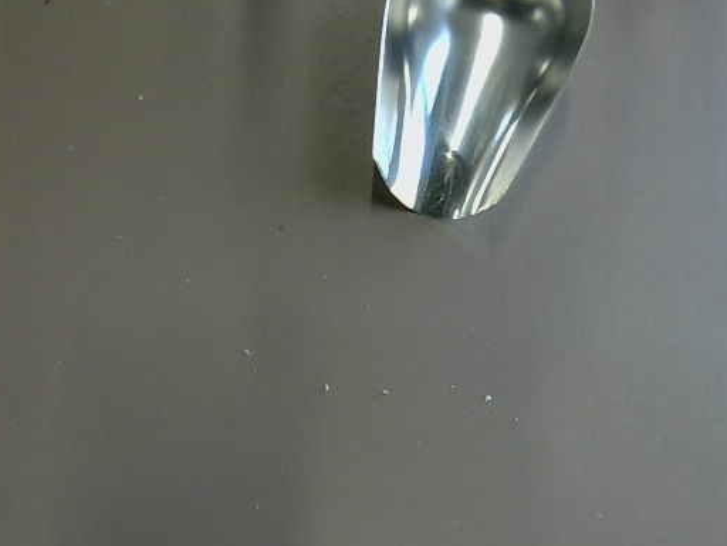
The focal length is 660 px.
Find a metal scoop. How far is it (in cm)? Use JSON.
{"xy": [476, 57], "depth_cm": 32.8}
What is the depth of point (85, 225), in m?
0.33
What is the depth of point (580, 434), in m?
0.34
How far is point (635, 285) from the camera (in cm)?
34.5
